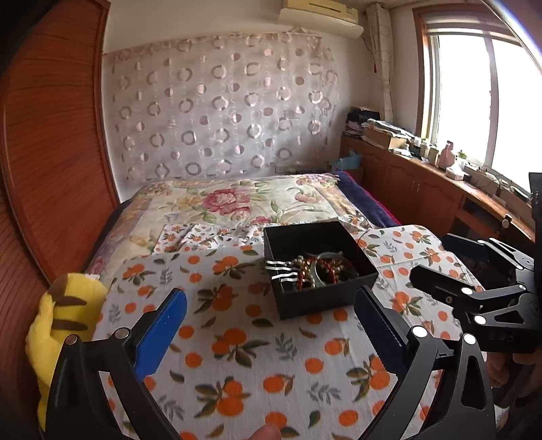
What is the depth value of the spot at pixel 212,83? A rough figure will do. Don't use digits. one hundred fifty-one centimetres
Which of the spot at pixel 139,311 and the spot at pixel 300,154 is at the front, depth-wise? the spot at pixel 139,311
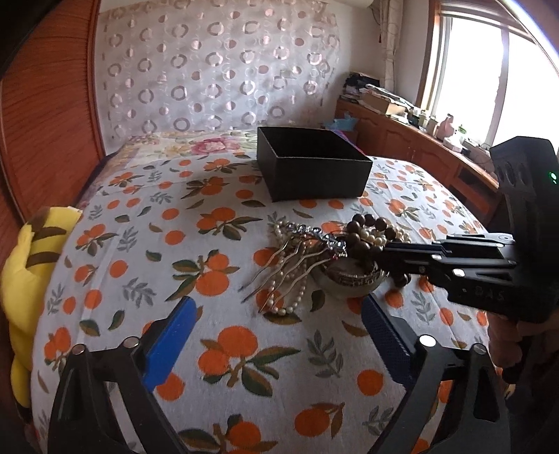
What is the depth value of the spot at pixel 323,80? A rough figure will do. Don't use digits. one hundred seventy-two centimetres
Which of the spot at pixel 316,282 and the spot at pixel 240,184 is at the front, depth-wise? the spot at pixel 316,282
